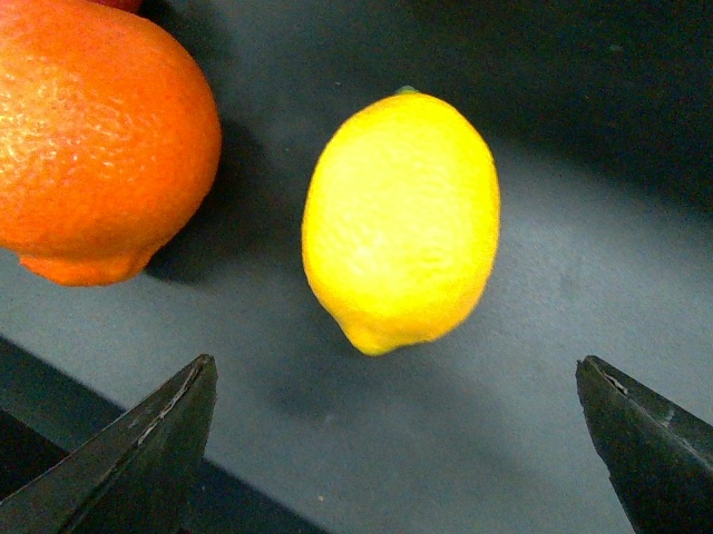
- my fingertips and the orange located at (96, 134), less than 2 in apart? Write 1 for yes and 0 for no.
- 0
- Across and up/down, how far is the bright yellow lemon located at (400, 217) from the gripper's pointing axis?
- 0.1 in to the right / 1.0 in up
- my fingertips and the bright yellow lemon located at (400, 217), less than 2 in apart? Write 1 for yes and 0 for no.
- 1
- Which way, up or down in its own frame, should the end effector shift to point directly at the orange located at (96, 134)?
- up
